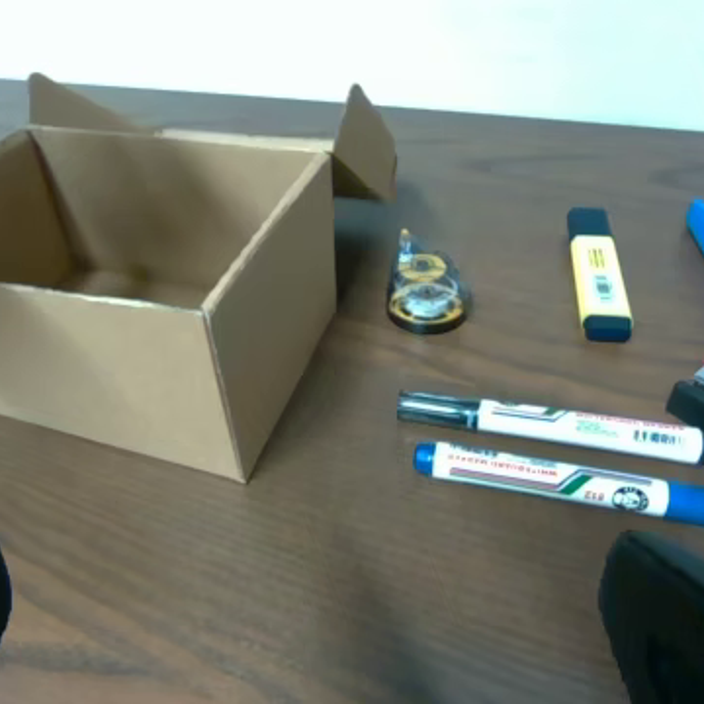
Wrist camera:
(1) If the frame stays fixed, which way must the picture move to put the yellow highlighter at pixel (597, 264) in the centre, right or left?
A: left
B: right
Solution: A: left
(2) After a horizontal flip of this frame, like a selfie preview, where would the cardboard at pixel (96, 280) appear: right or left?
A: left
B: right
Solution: B: right
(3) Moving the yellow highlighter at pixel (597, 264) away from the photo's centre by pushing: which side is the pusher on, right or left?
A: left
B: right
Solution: A: left
